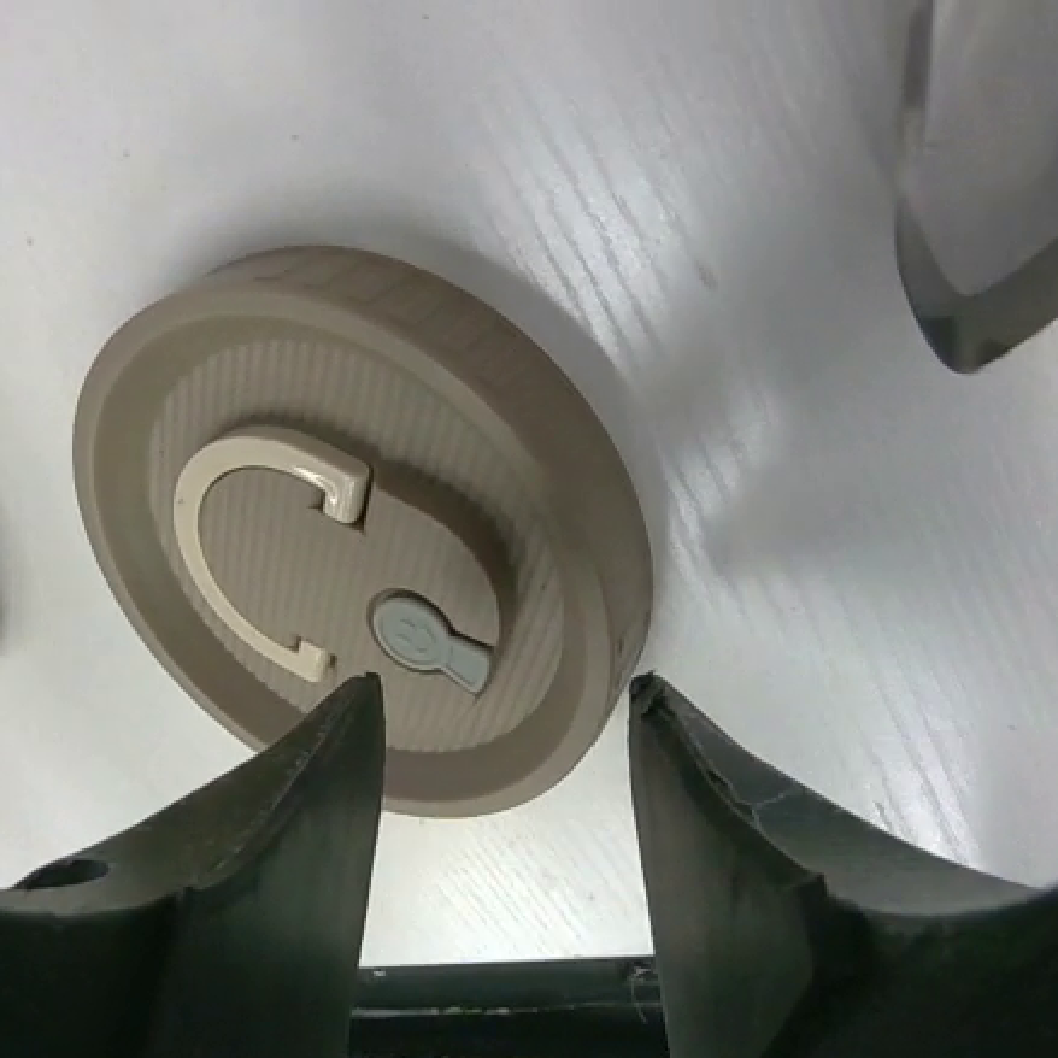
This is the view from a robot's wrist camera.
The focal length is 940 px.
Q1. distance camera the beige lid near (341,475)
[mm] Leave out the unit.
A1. 158

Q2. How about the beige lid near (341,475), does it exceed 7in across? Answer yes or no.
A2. no

